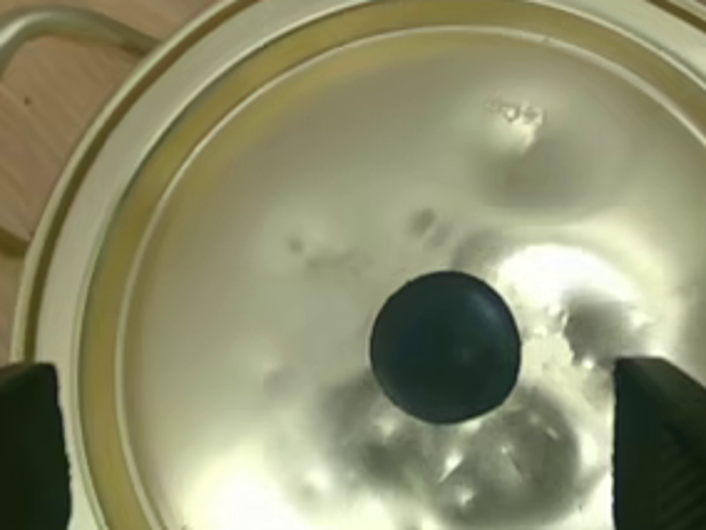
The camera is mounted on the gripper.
From the lens, the black knob seen at (x=443, y=349) is about 16.0 centimetres away.
Along the camera's viewing axis, point (x=364, y=434) is 18.6 centimetres out.
Point (x=242, y=170) sits 20.0 centimetres from the camera.
The range from the camera to point (x=217, y=483) is 19.4 centimetres.
The camera's distance to point (x=428, y=439) comes out to 18.5 centimetres.
Between point (x=13, y=227) and point (x=210, y=466), the one that lies farther from the camera is point (x=13, y=227).
The range from the camera to point (x=349, y=389) is 18.7 centimetres.
